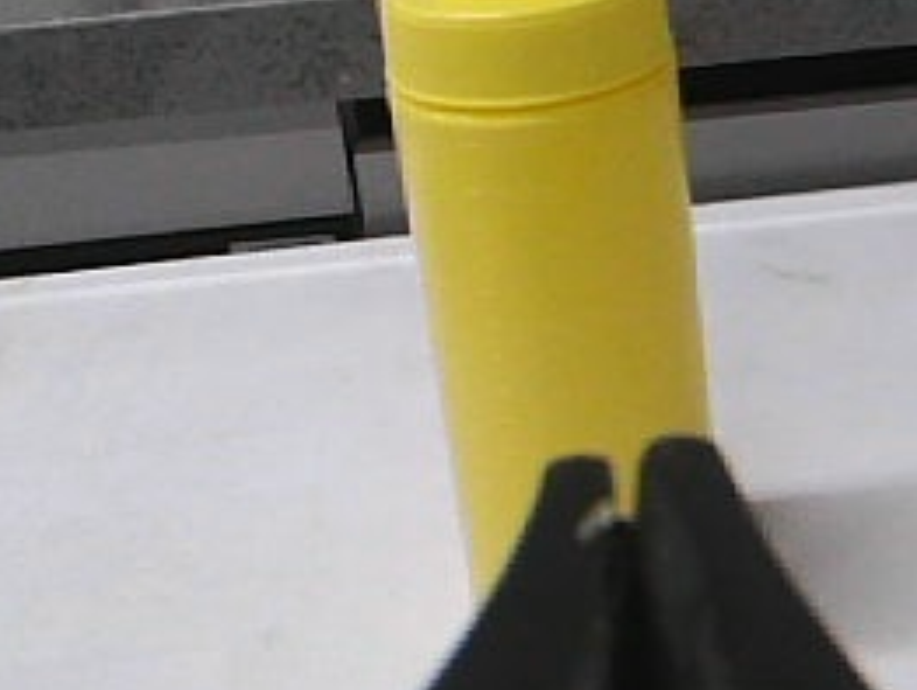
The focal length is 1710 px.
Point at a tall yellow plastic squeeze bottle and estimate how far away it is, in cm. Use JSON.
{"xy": [526, 26], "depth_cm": 33.3}
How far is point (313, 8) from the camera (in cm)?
58.2
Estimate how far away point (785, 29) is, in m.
0.579
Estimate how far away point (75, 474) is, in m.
0.490
